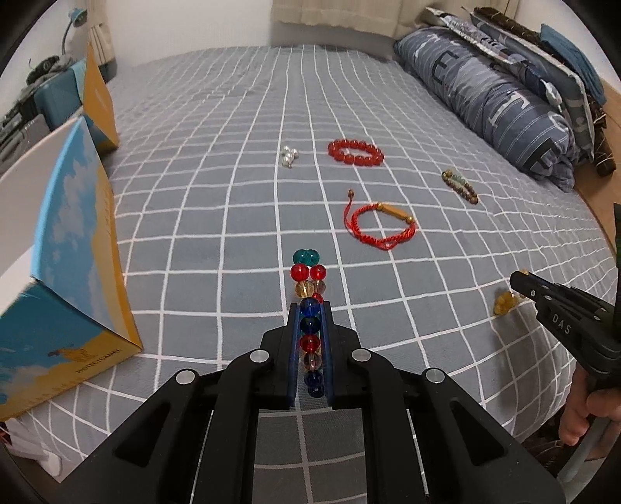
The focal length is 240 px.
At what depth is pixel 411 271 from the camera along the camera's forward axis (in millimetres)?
202

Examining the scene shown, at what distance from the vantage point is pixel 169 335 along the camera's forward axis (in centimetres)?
14.9

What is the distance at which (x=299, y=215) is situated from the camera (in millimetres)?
224

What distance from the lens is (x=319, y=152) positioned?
0.305 meters

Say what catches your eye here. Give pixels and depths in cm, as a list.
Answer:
- checked bedsheet (233, 194): 23.5 cm

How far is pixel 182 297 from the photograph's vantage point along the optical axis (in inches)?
6.57

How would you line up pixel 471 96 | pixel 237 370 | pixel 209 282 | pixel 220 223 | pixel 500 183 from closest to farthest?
1. pixel 237 370
2. pixel 209 282
3. pixel 220 223
4. pixel 500 183
5. pixel 471 96

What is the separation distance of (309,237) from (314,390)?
13.4 centimetres

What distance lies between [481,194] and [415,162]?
12.1 cm

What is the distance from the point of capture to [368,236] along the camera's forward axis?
0.212m

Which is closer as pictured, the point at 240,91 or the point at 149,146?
the point at 149,146

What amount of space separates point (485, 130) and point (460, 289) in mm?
624

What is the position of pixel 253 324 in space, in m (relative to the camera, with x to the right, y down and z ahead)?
(-0.040, 0.050, 0.162)

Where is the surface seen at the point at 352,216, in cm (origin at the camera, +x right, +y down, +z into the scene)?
(4.2, -3.7, 22.6)

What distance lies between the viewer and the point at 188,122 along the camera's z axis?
356mm

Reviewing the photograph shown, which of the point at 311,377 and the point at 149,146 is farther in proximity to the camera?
the point at 149,146

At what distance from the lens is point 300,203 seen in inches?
9.20

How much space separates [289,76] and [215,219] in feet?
2.116
